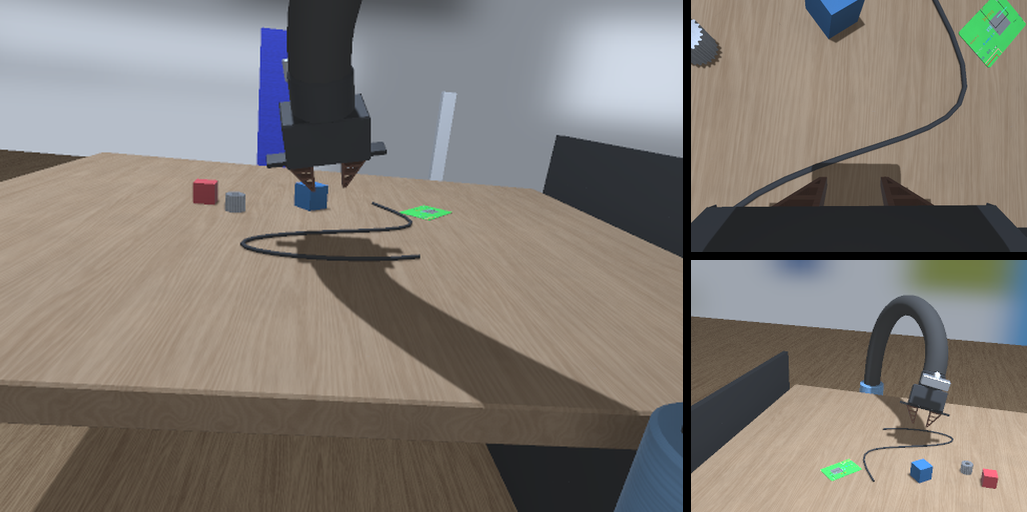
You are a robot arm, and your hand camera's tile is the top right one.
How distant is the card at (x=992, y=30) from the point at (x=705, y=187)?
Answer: I'd say 32.7 cm.
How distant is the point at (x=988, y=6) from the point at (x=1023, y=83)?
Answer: I'd say 10.0 cm.
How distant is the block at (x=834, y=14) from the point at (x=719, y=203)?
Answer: I'd say 17.4 cm.
